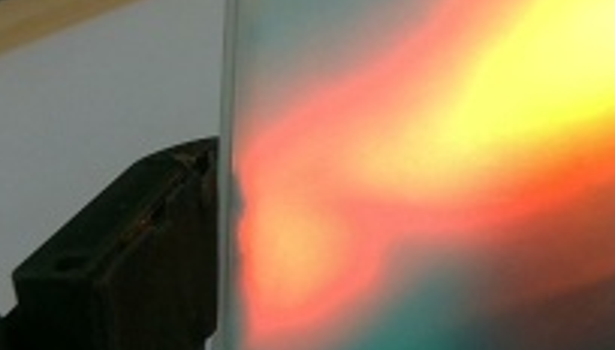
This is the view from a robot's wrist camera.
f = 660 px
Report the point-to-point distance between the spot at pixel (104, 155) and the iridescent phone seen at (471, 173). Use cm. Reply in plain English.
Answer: About 25 cm apart.
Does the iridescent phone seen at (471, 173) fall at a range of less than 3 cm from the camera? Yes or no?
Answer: No
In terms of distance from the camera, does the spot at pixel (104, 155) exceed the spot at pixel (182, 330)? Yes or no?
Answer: Yes
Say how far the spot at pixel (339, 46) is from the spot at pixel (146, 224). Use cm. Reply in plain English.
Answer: About 3 cm, straight-line.
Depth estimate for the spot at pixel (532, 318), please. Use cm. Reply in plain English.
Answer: The spot at pixel (532, 318) sits about 8 cm away.
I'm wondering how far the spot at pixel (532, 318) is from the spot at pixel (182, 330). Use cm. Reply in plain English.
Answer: Approximately 4 cm.
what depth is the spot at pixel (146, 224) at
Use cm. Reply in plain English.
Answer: 8 cm from the camera.
